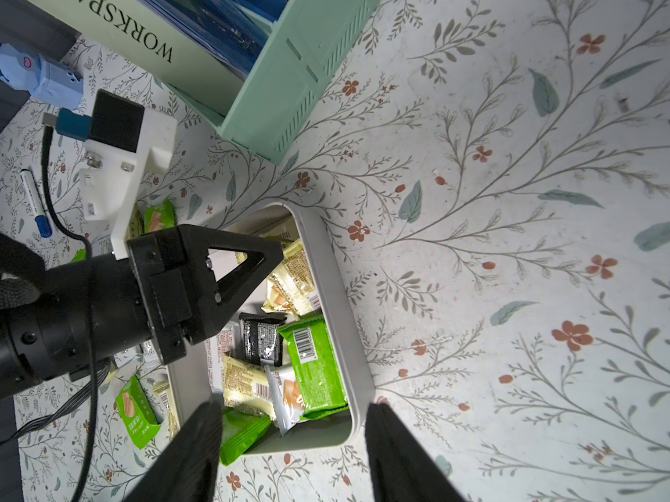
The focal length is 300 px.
Measured from the gripper's fingertips, which is farther: the shallow white rectangular storage box at pixel <330, 432> or the black packet at pixel <261, 349>? Format: JSON Answer: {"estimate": "black packet"}
The green packet at pixel <307, 344> doesn't move. Which direction in the frame, up or down, does the shallow white rectangular storage box at pixel <330, 432> have to travel to reach it? Format: JSON Answer: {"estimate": "up"}
gripper goes 4 in forward, fingertips past the green packet at pixel <307, 344>? Format: JSON Answer: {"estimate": false}
